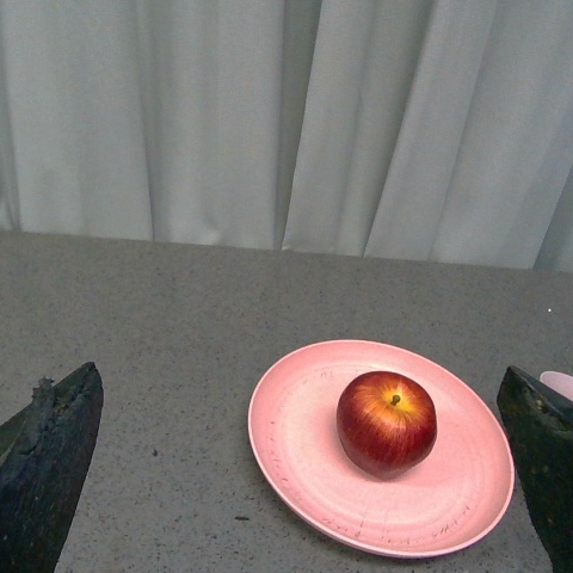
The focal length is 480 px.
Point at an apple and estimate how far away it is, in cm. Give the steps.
Position in the image: (384, 412)
Opposite edges: (386, 371), (386, 478)
Size in pixels = 478 − 371 = 107 px
Real size ≈ 8.4 cm
Depth = focal length × real size / size in pixels = 480 × 8.4 / 107 = 37.7 cm
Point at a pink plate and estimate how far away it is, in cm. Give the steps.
Position in the image: (448, 501)
Opposite edges: (256, 386), (504, 510)
Size in pixels = √((504 − 256)² + (510 − 386)²) = 277 px
Real size ≈ 22.2 cm
Depth = focal length × real size / size in pixels = 480 × 22.2 / 277 = 38.5 cm
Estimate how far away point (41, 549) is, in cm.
7.7
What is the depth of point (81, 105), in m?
0.625
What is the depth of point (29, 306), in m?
0.582
